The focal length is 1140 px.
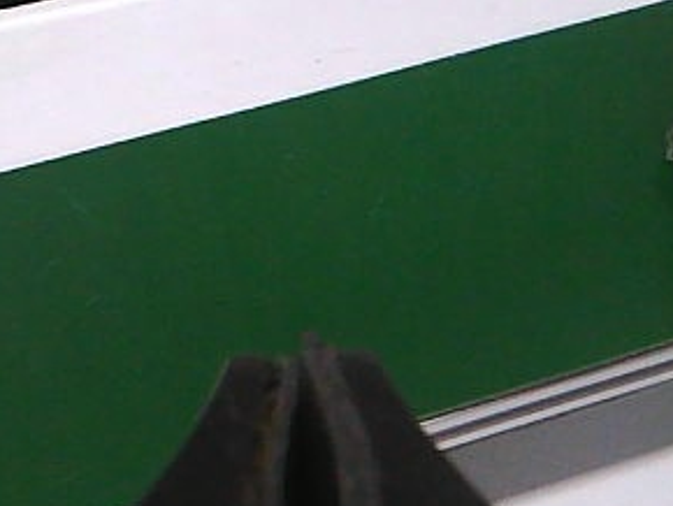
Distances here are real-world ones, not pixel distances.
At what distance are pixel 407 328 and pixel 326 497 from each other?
0.273 m

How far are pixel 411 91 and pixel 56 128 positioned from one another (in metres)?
0.183

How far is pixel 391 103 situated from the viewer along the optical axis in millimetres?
437

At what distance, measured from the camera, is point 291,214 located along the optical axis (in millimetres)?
405

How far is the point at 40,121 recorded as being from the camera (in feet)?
1.740

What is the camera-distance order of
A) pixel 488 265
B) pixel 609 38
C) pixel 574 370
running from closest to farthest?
pixel 574 370 → pixel 488 265 → pixel 609 38

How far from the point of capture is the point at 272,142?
1.399ft

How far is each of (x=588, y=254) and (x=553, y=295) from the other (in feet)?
0.071

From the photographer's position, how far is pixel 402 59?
550 millimetres

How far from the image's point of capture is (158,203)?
410 mm

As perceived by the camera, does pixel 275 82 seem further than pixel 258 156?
Yes

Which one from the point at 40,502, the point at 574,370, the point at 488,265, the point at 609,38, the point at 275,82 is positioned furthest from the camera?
the point at 275,82

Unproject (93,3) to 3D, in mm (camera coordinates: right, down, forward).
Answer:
(-126, -130, 582)

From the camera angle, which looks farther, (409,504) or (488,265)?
(488,265)

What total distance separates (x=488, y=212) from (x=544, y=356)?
0.060 m

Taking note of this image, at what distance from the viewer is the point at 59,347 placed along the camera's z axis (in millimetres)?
374

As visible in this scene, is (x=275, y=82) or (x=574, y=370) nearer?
(x=574, y=370)

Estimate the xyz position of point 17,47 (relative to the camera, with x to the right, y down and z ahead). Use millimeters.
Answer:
(-161, -103, 564)

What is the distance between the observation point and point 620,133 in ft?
1.386

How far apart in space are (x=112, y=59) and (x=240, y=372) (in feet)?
1.528

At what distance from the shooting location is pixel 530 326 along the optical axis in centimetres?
37.3

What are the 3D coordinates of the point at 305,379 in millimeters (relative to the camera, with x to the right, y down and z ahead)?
(-3, 13, 115)

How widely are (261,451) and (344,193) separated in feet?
1.036
